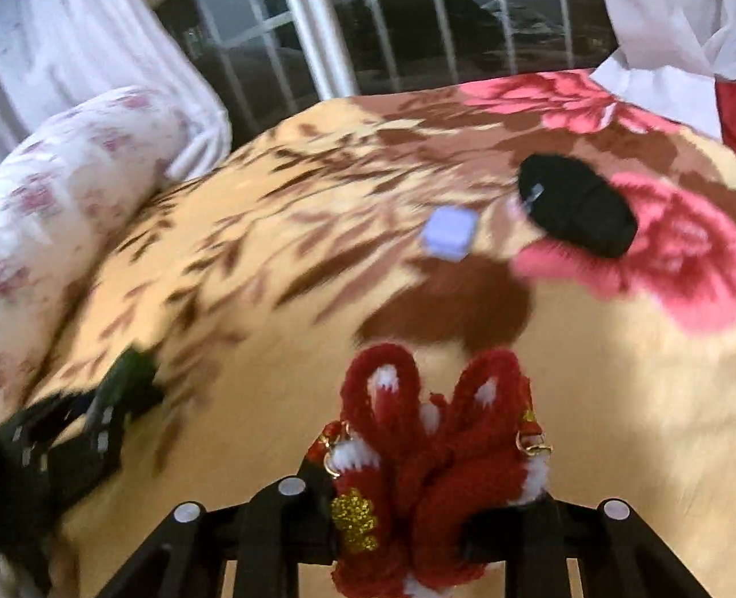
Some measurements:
Query: How far does the camera sit from the small lilac box? Give it in metres.
Result: 0.219 m
Query: How far away does the point at (644, 363) sit from the point where this was shot? Give it in metres.
Result: 0.135 m
Query: Give me the range from the camera to the point at (544, 262). Give it in metres.
Result: 0.200 m
